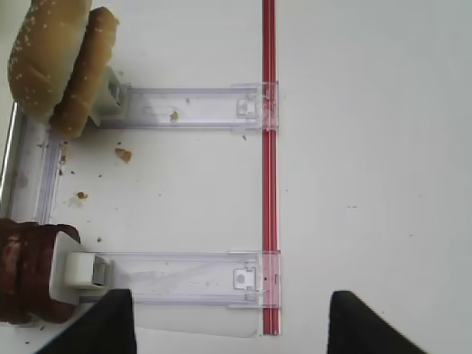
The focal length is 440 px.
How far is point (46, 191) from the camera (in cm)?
32.5
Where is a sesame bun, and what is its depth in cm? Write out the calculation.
Location: (50, 36)
Edge pixels: (15, 43), (74, 64)
Span in the image = sqrt((74 - 15)**2 + (64 - 43)**2) = 63 px
True span ~ 3.4 cm
Depth = focal length * true span / span in the image = 440 * 3.4 / 63 = 23.7 cm
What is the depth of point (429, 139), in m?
0.33
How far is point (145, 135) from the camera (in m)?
0.34
